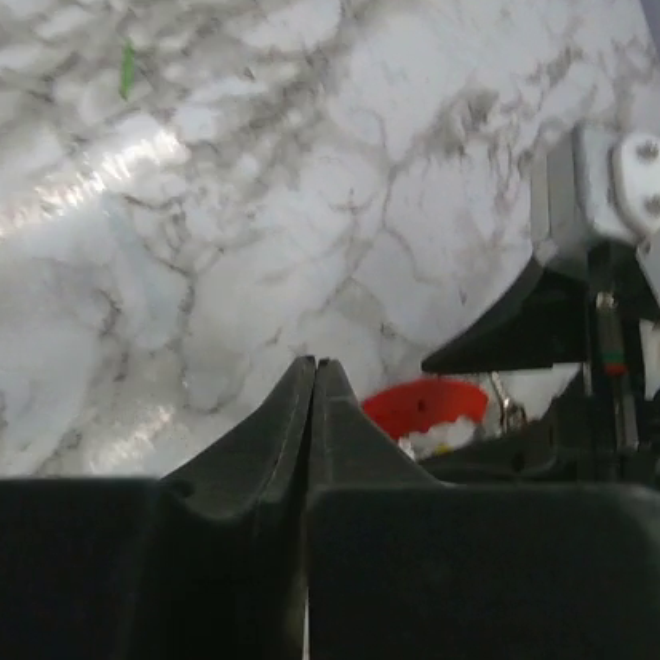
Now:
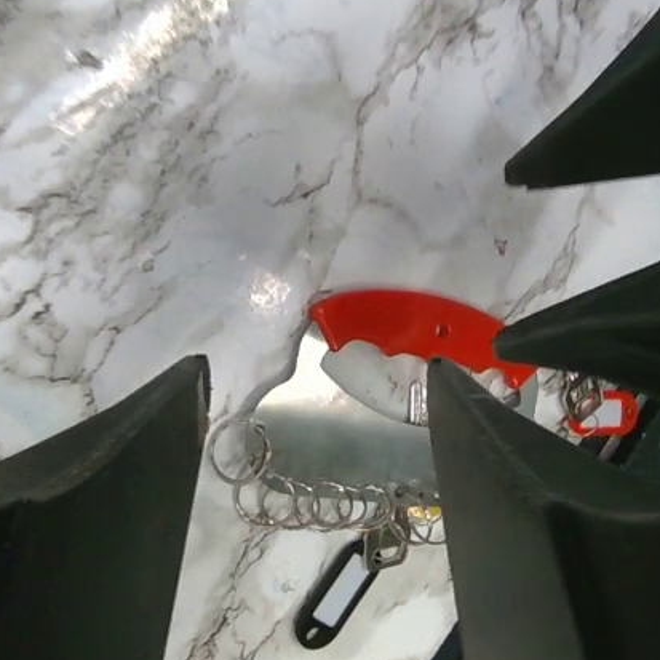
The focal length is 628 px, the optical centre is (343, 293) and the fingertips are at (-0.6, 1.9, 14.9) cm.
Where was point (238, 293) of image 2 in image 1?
[302, 262]
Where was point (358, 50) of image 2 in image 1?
[397, 135]
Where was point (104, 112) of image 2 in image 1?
[249, 107]
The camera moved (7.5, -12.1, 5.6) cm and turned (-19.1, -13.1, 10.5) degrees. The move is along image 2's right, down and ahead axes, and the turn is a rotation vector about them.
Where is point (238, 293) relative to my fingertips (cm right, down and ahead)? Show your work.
Match in image 1: (302, 262)
Lens distortion: small
With the camera's turn undone = (302, 262) rotated by (19.1, 13.1, -10.5) degrees = (423, 34)
Parallax in y = 34 − 293 = -259 px
Pixels from centre = 34 − 293 = -259 px
Depth = (focal length × move down − pixels from centre × move ahead) / parallax = (628 × (-12.1) − (-259) × 5.6) / (-259) = (-7598.8 − (-1450.4)) / (-259) = -6148.4 / (-259) = 23.7 cm
Right of the camera = (x − centre x) × depth / focal length = (238 − 343) × 23.7 / 628 = -4.0 cm
Down from the camera = (y − centre y) × depth / focal length = (293 − 293) × 23.7 / 628 = 0.0 cm
From the fingertips = (right, down, depth) − fingertips = (-4.0, 0.0, 23.7) − (-0.6, 1.9, 14.9) = (-3.4, -1.9, 8.8) cm
Between the fingers? no
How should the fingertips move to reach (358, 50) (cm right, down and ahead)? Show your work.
Match in image 1: (397, 135)
Lens distortion: small
With the camera's turn undone = (397, 135) rotated by (19.1, 13.1, -10.5) degrees = (511, -157)
Parallax in y = -157 − 50 = -207 px
Pixels from centre = -157 − 293 = -450 px
Depth = (focal length × move down − pixels from centre × move ahead) / parallax = (628 × (-12.1) − (-450) × 5.6) / (-207) = (-7598.8 − (-2520)) / (-207) = -5078.8 / (-207) = 24.5 cm
Right of the camera = (x − centre x) × depth / focal length = (358 − 343) × 24.5 / 628 = 0.6 cm
Down from the camera = (y − centre y) × depth / focal length = (50 − 293) × 24.5 / 628 = -9.5 cm
From the fingertips = (right, down, depth) − fingertips = (0.6, -9.5, 24.5) − (-0.6, 1.9, 14.9) = (1.2, -11.4, 9.6) cm
Between the fingers? no
